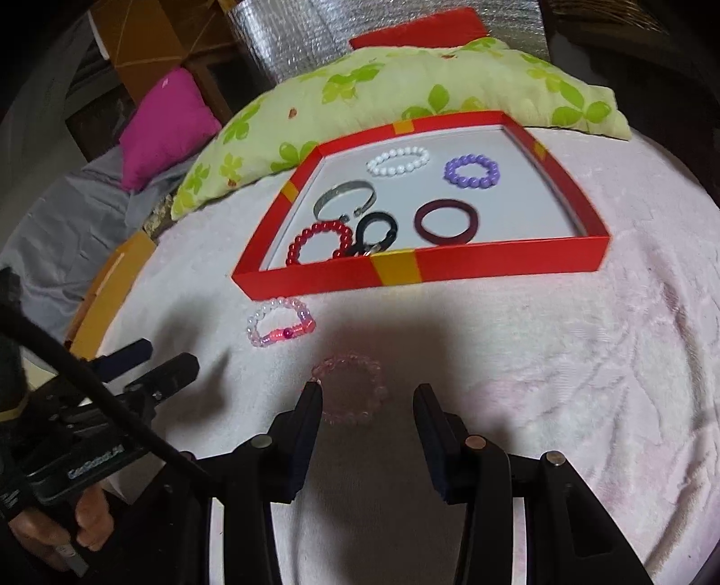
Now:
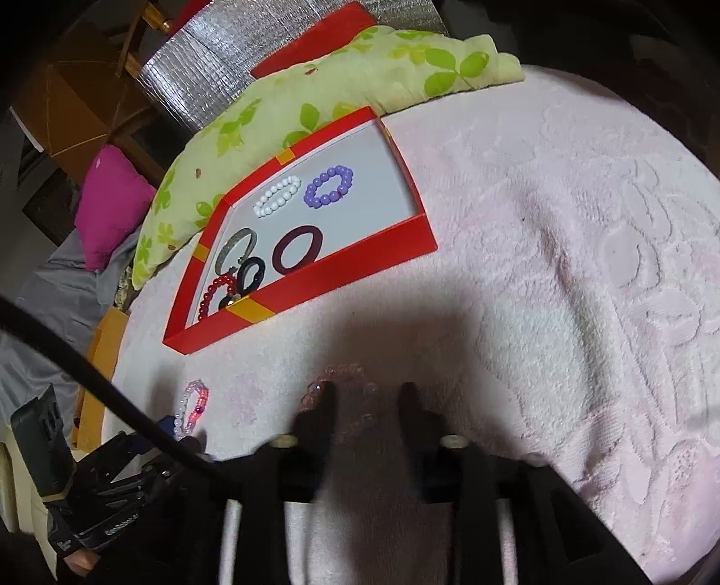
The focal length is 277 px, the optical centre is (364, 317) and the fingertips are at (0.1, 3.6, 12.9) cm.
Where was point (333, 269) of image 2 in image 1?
[505, 255]
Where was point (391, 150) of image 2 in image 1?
[540, 161]
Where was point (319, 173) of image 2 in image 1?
[459, 155]
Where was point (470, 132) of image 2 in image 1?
[598, 173]
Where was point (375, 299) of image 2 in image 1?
[549, 299]
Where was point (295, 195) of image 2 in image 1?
[424, 168]
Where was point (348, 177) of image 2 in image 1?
[496, 170]
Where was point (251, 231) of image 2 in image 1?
[369, 186]
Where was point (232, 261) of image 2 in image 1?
[342, 210]
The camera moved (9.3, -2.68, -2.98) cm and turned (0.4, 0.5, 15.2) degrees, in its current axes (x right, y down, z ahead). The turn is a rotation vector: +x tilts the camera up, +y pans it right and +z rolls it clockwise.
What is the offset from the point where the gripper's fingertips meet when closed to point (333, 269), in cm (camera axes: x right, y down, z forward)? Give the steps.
Same point in image 1: (505, 255)
Lens distortion: too large to triangulate
Estimated depth ≈ 16.5 cm
Right of the camera = (x - centre x) × depth / focal length = (333 - 364) × 16.5 / 277 = -1.8 cm
Down from the camera = (y - centre y) × depth / focal length = (269 - 317) × 16.5 / 277 = -2.9 cm
Offset = (right, down, depth) - fingertips = (-1.8, -2.9, 16.5) - (0.1, 3.6, 12.9) = (-1.9, -6.5, 3.6) cm
Between the fingers? no
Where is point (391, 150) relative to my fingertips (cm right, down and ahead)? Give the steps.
Same point in image 1: (540, 161)
Lens distortion: too large to triangulate
Estimated depth ≈ 24.0 cm
Right of the camera ≈ 2.7 cm
Down from the camera ≈ -16.7 cm
Offset = (right, down, depth) - fingertips = (2.7, -16.7, 24.0) - (0.1, 3.6, 12.9) = (2.6, -20.3, 11.1) cm
Between the fingers? no
